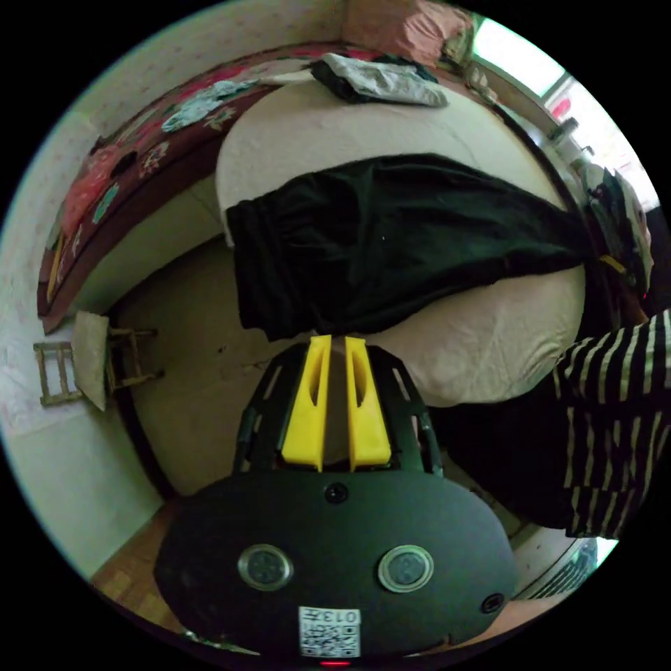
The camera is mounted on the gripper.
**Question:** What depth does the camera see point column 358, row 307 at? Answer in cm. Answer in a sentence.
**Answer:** The estimated depth of point column 358, row 307 from the camera is 28.2cm.

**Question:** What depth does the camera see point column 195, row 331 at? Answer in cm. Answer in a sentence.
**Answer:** The estimated depth of point column 195, row 331 from the camera is 114.6cm.

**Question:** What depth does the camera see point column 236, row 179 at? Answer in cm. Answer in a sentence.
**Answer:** The estimated depth of point column 236, row 179 from the camera is 28.3cm.

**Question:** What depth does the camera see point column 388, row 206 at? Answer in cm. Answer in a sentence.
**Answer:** The estimated depth of point column 388, row 206 from the camera is 27.8cm.

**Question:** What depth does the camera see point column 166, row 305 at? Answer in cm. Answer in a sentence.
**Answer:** The estimated depth of point column 166, row 305 from the camera is 111.7cm.

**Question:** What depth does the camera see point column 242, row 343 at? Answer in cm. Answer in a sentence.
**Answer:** The estimated depth of point column 242, row 343 from the camera is 117.3cm.

